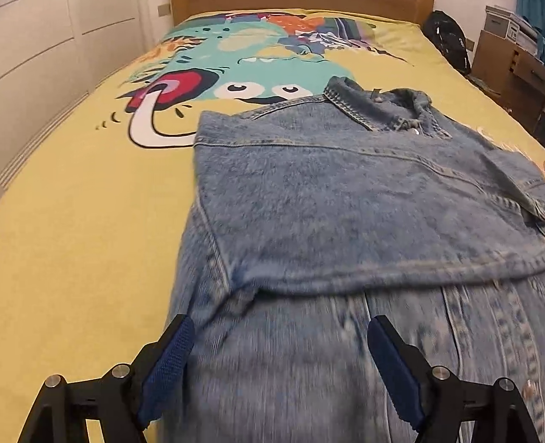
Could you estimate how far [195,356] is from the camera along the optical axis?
130 mm

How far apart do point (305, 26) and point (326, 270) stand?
3.965 feet

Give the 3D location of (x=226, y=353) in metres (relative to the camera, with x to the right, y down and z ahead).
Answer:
(-0.027, 0.075, 0.134)

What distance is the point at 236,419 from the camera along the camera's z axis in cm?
11.0

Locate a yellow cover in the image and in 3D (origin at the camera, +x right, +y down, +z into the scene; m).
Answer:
(64, 237), at (-0.212, 0.011, 0.203)

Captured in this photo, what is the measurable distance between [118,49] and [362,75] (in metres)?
1.329

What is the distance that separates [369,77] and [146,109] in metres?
0.462

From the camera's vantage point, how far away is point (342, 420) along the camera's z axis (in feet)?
0.355

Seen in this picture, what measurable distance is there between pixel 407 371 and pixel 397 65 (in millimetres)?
851

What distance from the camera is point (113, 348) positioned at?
13.7cm

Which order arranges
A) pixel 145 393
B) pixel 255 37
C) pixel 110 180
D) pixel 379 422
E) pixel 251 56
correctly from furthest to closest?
pixel 255 37 > pixel 251 56 > pixel 110 180 > pixel 379 422 > pixel 145 393

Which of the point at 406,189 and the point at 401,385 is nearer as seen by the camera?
the point at 401,385

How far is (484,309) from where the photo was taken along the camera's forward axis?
0.147m

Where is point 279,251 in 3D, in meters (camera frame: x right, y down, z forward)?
(0.005, 0.019, 0.167)

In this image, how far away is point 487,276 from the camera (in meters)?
0.159

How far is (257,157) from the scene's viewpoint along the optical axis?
0.766 feet

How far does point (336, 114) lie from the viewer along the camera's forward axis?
0.338m

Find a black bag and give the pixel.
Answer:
[448, 40]

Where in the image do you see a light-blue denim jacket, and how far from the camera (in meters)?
[361,225], 0.179 meters

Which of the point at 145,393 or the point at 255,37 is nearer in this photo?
the point at 145,393
